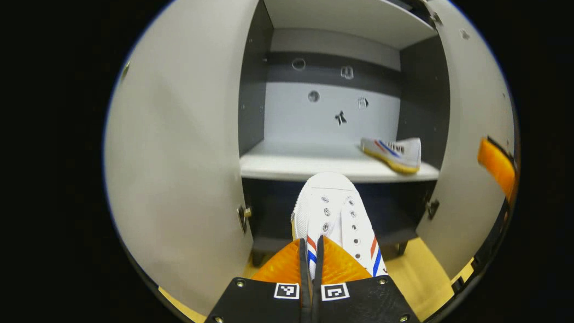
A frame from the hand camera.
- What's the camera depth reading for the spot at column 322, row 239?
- 12.0 cm or so.
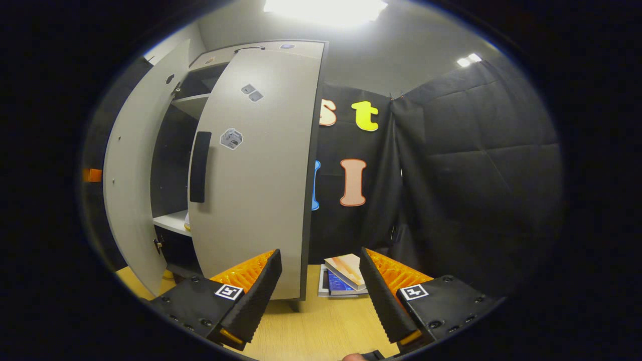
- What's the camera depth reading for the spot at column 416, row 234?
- 76.6 cm or so.
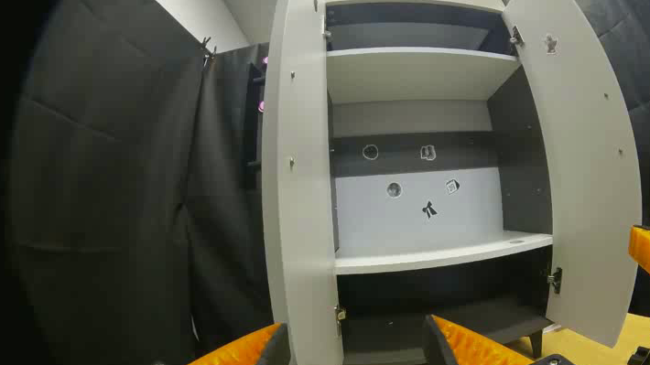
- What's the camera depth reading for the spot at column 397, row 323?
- 55.4 cm or so.
